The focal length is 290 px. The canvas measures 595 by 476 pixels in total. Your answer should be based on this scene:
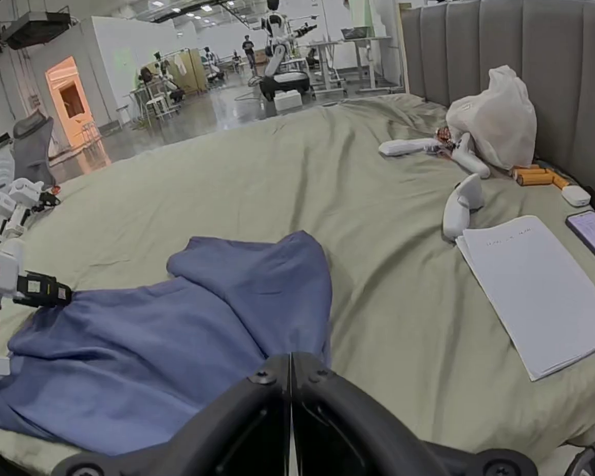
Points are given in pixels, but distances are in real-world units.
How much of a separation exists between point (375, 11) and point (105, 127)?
6199 mm

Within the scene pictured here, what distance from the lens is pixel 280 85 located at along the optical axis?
3.558 meters

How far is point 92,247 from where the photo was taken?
0.521 metres

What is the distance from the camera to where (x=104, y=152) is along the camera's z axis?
163.49 inches

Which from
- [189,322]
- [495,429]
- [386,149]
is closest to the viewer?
[495,429]

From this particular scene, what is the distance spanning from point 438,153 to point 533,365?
47.9cm

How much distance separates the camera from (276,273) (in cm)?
32.4

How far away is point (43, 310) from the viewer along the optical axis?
0.342m

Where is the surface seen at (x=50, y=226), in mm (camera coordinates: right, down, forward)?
(-760, -29, 691)

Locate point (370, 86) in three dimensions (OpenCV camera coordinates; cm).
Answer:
(95.2, -195.9, 338.0)

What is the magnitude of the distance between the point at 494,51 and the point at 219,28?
755.3cm

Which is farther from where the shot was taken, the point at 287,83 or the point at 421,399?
the point at 287,83

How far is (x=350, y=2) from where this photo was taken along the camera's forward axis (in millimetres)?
3243

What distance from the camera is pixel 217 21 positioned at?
5772 millimetres

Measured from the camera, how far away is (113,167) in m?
1.015

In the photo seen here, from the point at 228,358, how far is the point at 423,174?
455mm

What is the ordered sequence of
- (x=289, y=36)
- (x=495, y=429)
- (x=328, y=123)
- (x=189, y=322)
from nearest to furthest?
1. (x=495, y=429)
2. (x=189, y=322)
3. (x=328, y=123)
4. (x=289, y=36)

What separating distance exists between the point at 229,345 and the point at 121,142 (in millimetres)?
5342

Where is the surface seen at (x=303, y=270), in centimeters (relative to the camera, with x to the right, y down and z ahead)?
(0.7, 3.6, 32.2)

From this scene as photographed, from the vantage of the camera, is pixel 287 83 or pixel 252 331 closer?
pixel 252 331

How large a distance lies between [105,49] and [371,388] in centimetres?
762.1

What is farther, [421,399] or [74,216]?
[74,216]

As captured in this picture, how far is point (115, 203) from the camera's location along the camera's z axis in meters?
0.691
